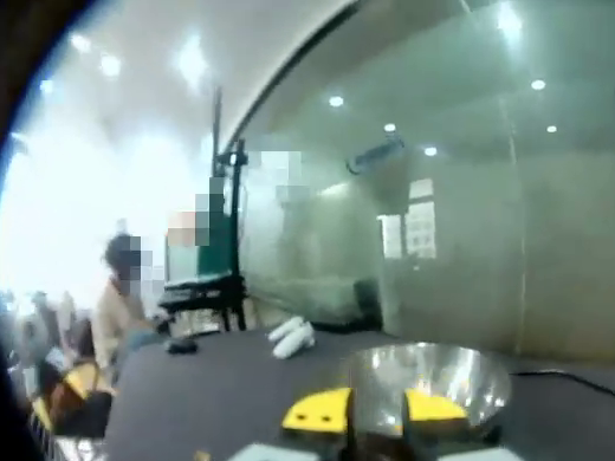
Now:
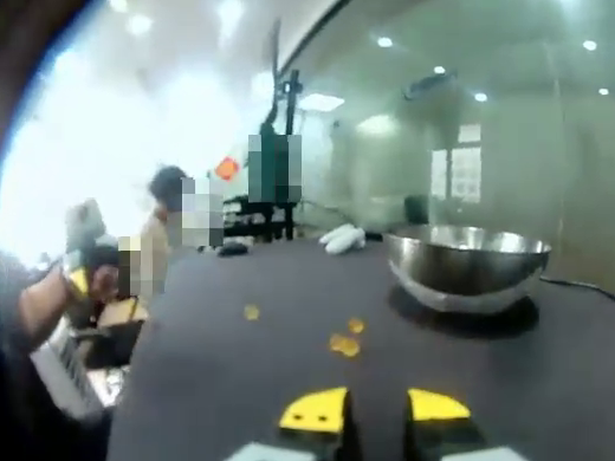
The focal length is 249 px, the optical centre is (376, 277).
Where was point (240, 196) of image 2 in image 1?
[190, 283]
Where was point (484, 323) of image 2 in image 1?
hidden
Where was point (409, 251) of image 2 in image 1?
hidden
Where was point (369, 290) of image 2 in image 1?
hidden
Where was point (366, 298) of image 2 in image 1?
hidden
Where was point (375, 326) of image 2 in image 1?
out of view
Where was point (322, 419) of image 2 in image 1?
on the gripper
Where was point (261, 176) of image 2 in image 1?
[209, 258]
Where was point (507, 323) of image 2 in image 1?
hidden
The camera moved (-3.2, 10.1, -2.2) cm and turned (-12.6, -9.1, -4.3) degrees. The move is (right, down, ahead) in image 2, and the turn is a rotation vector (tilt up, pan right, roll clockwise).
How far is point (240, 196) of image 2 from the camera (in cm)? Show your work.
Match in image 1: (190, 283)
Lens distortion: too large to triangulate
Depth by eye ≈ 75.9 cm
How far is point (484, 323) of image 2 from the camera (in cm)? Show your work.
Match in image 1: hidden, so can't triangulate
Depth by eye ≈ 26.0 cm
